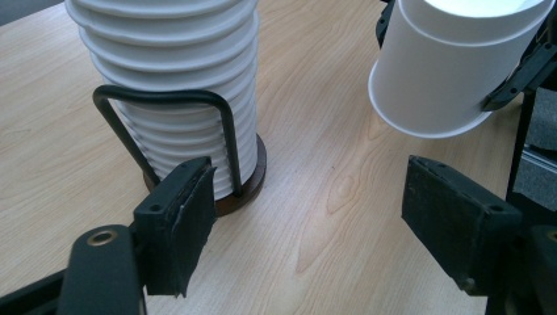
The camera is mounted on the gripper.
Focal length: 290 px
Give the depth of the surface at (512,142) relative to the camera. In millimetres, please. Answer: Somewhere near 302 millimetres.
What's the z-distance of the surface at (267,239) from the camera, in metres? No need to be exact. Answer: I'd say 0.23 metres.
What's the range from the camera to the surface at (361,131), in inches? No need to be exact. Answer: The camera is 12 inches from the surface at (361,131).
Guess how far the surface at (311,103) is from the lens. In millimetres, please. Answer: 319 millimetres from the camera.
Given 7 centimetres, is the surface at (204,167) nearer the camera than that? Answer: no
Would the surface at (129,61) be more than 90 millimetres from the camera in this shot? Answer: yes
